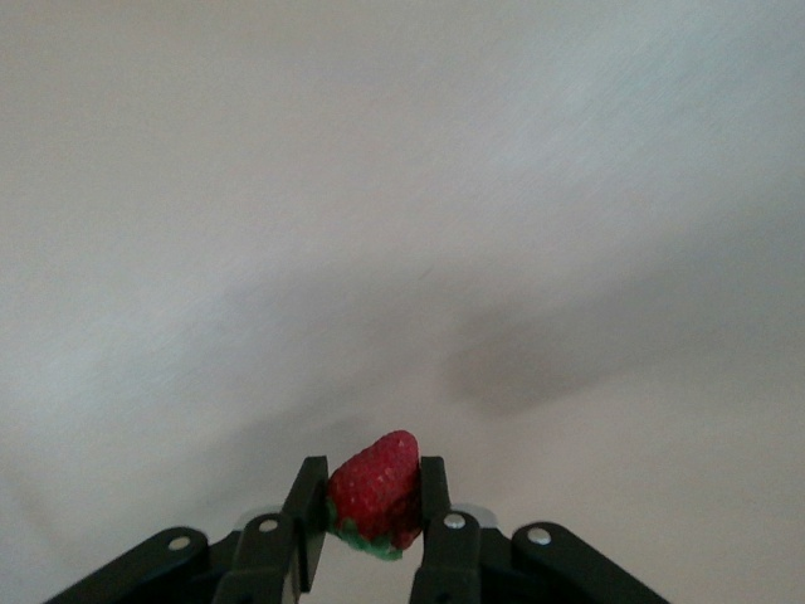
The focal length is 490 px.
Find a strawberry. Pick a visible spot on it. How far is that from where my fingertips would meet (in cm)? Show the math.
Where the fingertips would meet: at (373, 481), depth ≈ 16.4 cm
Strawberry: at (372, 491), depth ≈ 13.7 cm
Forward = object depth − fingertip depth = 13.7 − 16.4 = -2.7 cm
Right of the fingertips ≈ 0.2 cm
Down from the fingertips ≈ -0.7 cm
Total distance = √(forward² + right² + down²) = √((-2.7)² + 0.2² + (-0.7)²) = 2.8 cm
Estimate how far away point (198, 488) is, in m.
0.244
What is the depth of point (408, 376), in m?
0.219
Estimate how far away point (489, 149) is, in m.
0.199
